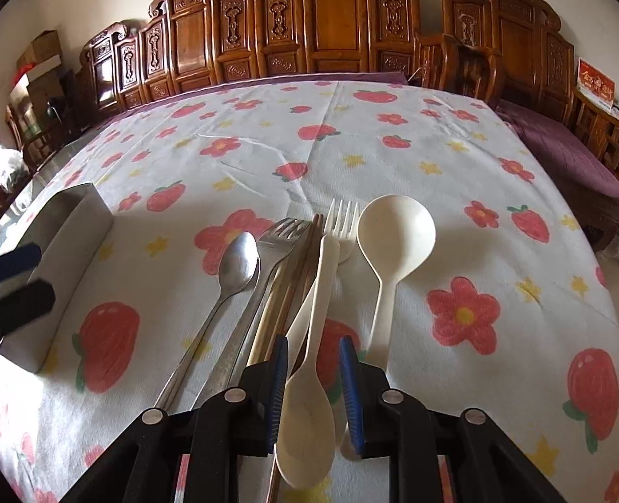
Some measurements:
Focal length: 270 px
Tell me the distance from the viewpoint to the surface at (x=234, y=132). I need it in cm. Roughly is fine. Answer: 36 centimetres
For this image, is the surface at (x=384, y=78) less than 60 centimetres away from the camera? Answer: no
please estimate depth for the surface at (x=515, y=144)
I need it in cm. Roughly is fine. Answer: 31 centimetres
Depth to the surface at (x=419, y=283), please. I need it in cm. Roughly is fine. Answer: 17 centimetres
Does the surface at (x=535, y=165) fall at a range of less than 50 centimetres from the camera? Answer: yes
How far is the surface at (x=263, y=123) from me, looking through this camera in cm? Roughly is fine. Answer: 37 centimetres
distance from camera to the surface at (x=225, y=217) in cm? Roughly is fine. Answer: 23 centimetres
